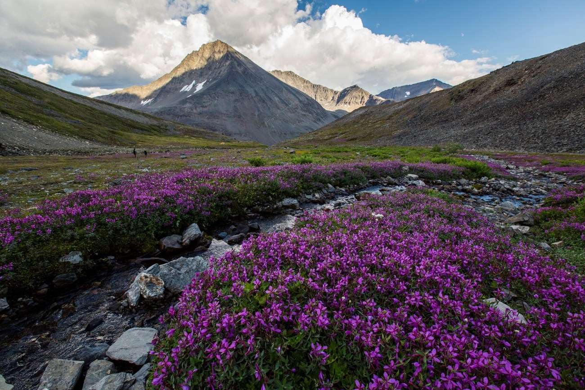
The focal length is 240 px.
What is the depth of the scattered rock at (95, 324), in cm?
516.2
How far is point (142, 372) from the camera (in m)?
3.580
